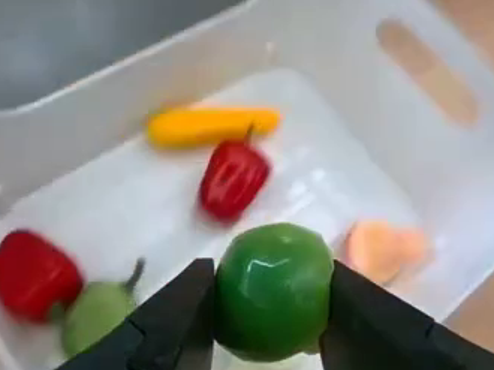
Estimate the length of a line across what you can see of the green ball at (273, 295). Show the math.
True size ≈ 2.8 cm
Endpoints: (273, 223), (273, 361)
Size in the image = 361 − 223 = 138 px
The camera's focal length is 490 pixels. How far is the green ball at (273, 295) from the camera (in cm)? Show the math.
Distance from the camera = focal length × true size / size in the image = 490 × 2.8 / 138 = 9.9 cm
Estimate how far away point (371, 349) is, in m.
0.074
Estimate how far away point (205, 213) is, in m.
0.214
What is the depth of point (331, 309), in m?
0.092
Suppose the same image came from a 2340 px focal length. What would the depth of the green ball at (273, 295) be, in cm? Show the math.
Distance from the camera = focal length × true size / size in the image = 2340 × 2.8 / 138 = 47.5 cm
